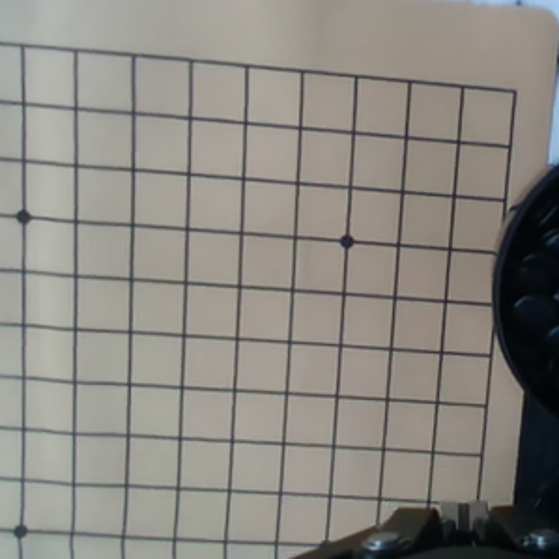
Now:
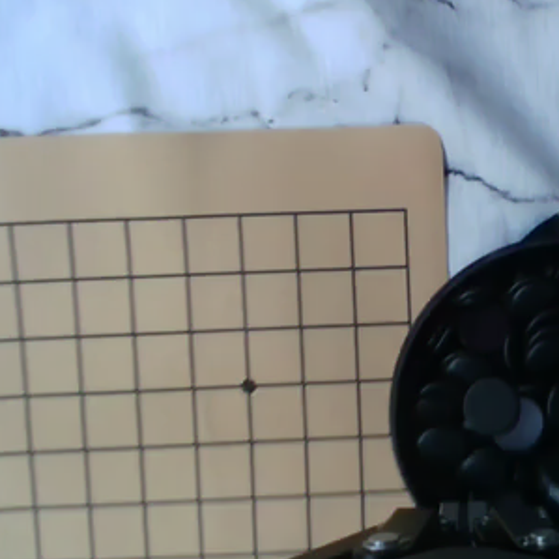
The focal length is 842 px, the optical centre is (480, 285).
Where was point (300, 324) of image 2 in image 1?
[402, 189]
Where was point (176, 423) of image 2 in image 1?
[276, 268]
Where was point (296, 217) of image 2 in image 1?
[410, 86]
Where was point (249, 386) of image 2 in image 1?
[347, 241]
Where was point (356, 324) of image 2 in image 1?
[454, 195]
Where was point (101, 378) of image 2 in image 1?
[208, 217]
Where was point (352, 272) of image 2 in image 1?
[457, 145]
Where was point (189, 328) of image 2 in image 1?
[297, 179]
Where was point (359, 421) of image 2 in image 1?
[446, 287]
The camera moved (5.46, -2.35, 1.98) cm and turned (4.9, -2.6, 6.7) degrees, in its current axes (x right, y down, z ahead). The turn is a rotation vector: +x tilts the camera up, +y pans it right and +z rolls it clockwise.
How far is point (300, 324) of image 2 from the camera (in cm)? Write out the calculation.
Match in image 1: (402, 189)
Lens distortion: small
Without the rotation = (402, 189) rotated by (-4.9, 2.6, -6.7) degrees = (434, 269)
Shift in x = 434 - 300 = 134 px
Pixels from centre = 434 - 480 = -46 px
Depth = (focal length · move right - pixels from centre · move ahead) / shift = (842 · 5.46 - (-46) · 1.98) / 134 = (4597.32 - (-91.08)) / 134 = 4688.4 / 134 = 35.0 cm
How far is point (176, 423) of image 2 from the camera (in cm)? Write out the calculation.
Match in image 1: (276, 268)
Lens distortion: small
Without the rotation = (276, 268) rotated by (-4.9, 2.6, -6.7) degrees = (319, 361)
Shift in x = 319 - 176 = 143 px
Pixels from centre = 319 - 480 = -161 px
Depth = (focal length · move right - pixels from centre · move ahead) / shift = (842 · 5.46 - (-161) · 1.98) / 143 = (4597.32 - (-318.78)) / 143 = 4916.1 / 143 = 34.4 cm
